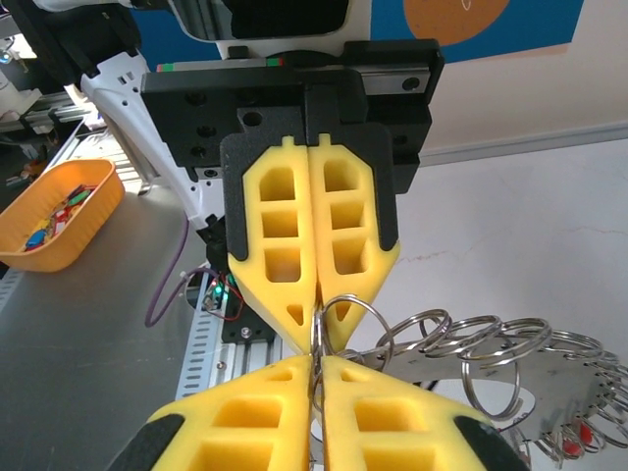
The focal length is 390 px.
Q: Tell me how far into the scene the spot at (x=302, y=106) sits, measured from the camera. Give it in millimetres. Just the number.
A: 126
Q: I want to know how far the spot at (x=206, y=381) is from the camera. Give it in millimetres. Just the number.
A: 470
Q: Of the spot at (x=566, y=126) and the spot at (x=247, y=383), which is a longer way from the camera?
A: spot at (x=566, y=126)
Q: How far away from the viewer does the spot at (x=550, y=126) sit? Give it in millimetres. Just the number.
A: 736
